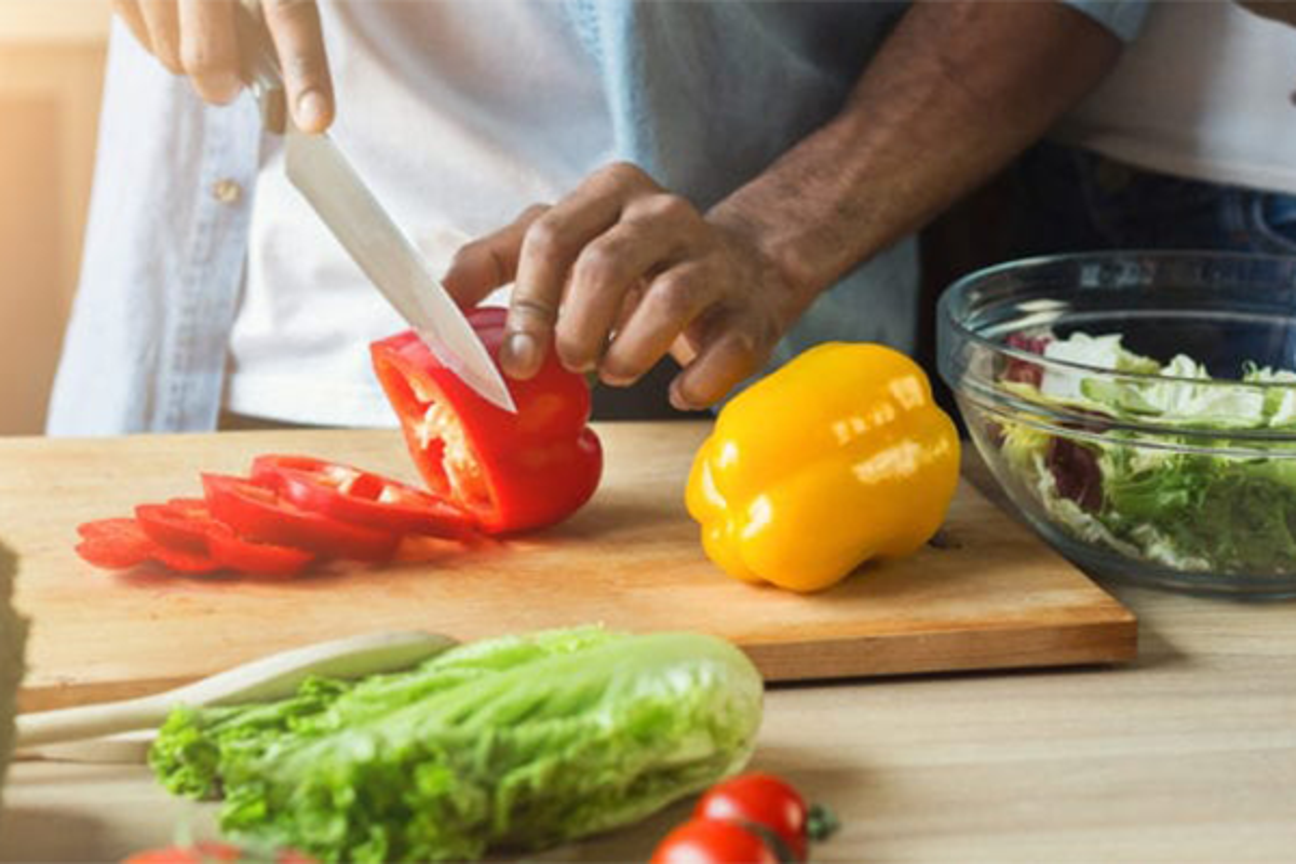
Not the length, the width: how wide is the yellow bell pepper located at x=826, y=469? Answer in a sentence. The breadth of the yellow bell pepper located at x=826, y=469 is about 93 mm.
